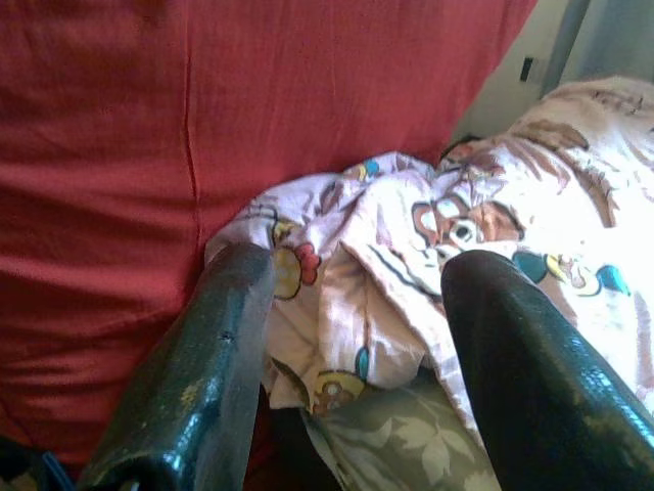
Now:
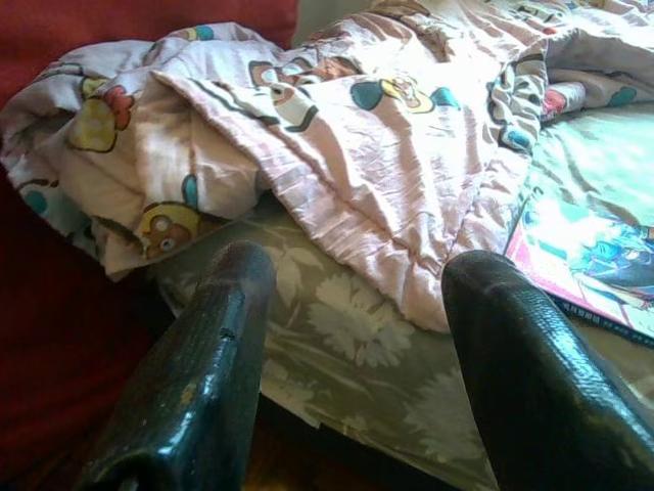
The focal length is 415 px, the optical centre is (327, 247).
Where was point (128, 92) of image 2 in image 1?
[316, 250]
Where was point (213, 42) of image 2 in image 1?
[381, 184]
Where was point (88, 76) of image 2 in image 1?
[280, 220]
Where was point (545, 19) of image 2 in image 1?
out of view
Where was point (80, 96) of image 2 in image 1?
[271, 238]
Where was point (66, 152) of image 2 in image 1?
hidden
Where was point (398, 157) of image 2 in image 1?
hidden
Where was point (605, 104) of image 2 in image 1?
out of view
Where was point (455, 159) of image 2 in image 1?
[625, 361]
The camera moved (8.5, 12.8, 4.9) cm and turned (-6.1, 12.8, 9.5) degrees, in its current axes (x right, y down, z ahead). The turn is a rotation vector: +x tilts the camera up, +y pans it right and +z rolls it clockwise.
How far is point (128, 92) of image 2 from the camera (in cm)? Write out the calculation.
Same point in image 1: (316, 250)
Lens distortion: small
With the camera's turn undone = (316, 250) rotated by (6.1, -12.8, -9.5) degrees = (218, 215)
Shift in y = 215 − 92 = 123 px
Pixels from centre = 215 − 247 = -32 px
Depth = (focal length × move down − pixels from centre × move ahead) / shift = (415 × 12.8 − (-32) × 4.9) / 123 = (5312 − (-156.8)) / 123 = 5468.8 / 123 = 44.5 cm
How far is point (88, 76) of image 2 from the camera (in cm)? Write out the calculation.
Same point in image 1: (280, 220)
Lens distortion: small
With the camera's turn undone = (280, 220) rotated by (6.1, -12.8, -9.5) degrees = (173, 189)
Shift in y = 189 − 76 = 113 px
Pixels from centre = 189 − 247 = -58 px
Depth = (focal length × move down − pixels from centre × move ahead) / shift = (415 × 12.8 − (-58) × 4.9) / 113 = (5312 − (-284.2)) / 113 = 5596.2 / 113 = 49.5 cm
